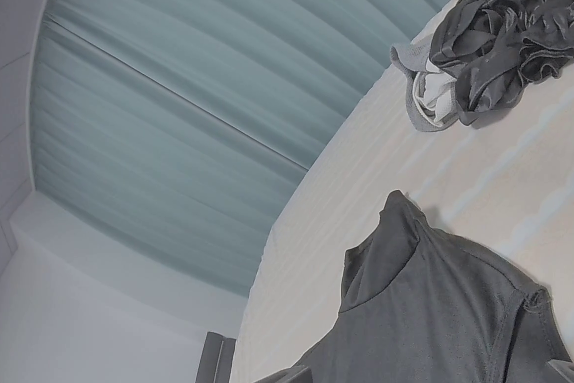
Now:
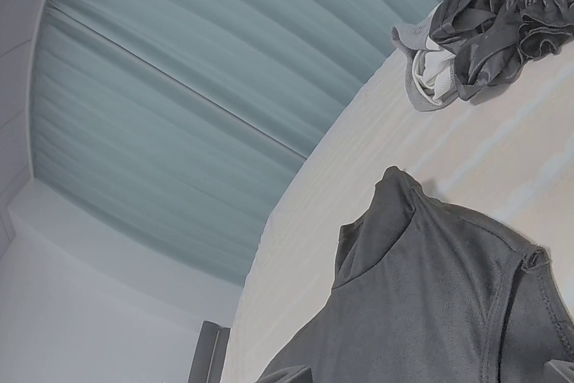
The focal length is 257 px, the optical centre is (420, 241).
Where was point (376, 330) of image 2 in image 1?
[385, 356]
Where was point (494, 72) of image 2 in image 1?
[495, 97]
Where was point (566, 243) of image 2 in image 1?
[567, 281]
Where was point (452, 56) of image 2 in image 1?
[452, 79]
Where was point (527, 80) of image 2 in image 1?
[528, 105]
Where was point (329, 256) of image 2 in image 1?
[334, 277]
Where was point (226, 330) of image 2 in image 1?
[231, 341]
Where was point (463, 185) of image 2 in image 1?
[466, 214]
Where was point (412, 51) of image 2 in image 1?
[411, 72]
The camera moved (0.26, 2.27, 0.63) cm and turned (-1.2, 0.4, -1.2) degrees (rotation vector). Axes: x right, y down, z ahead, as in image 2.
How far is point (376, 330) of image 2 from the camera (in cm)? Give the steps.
Same point in image 1: (385, 356)
Lens distortion: too large to triangulate
Estimated depth ≈ 22.5 cm
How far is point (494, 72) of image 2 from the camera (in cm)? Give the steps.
Same point in image 1: (495, 97)
Lens distortion: too large to triangulate
Estimated depth ≈ 23.2 cm
